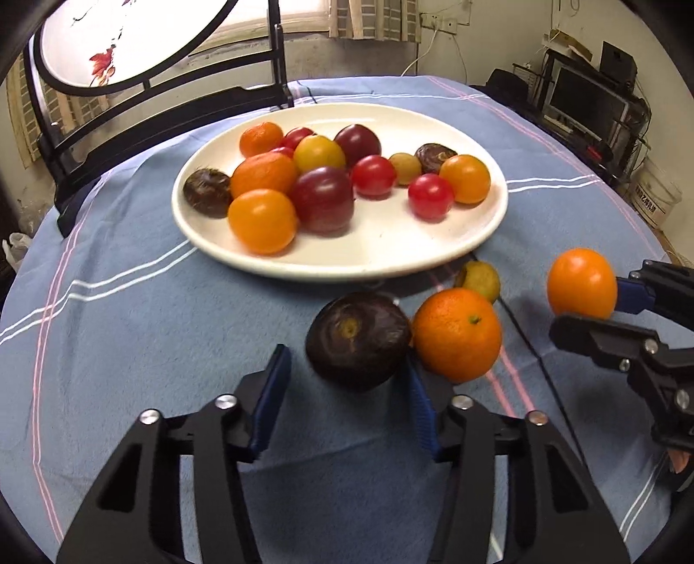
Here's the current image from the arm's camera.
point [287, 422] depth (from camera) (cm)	10.4
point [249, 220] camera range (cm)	12.7
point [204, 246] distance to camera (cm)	11.8
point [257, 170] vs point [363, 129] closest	point [257, 170]
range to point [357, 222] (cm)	16.7
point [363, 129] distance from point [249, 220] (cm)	12.0
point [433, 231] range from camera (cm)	16.3
